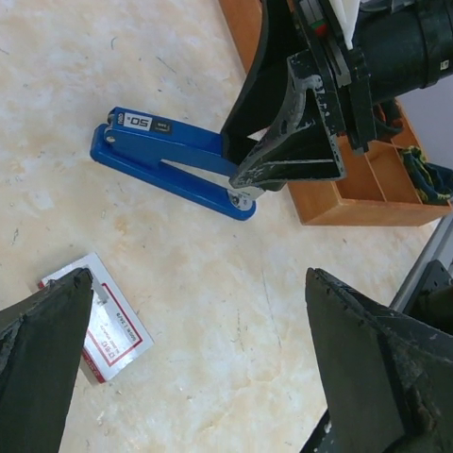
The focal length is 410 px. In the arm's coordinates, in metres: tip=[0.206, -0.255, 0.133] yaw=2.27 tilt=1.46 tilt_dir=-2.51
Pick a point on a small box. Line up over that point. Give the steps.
Small box: pixel (116, 337)
Spot straight below the gripper: (91, 351)
Error right in the picture ≈ 0.013 m
Error up in the picture ≈ 0.010 m
Picture right, in the arm's axes = (cos(yaw), sin(yaw)) = (cos(2.27), sin(2.27)) = (-0.644, 0.765)
Picture up, in the arm's axes = (-sin(yaw), cos(yaw)) = (-0.765, -0.644)
Move = error right × picture right + error up × picture up = 0.013 × (-0.644, 0.765) + 0.010 × (-0.765, -0.644) = (-0.016, 0.004) m
New position = tip + move = (0.206, -0.255) + (-0.016, 0.004) = (0.190, -0.251) m
Length of the move = √((-0.016)² + 0.004²) = 0.016 m
Lined up to begin with (within 0.02 m)? 0.016 < 0.02, so yes
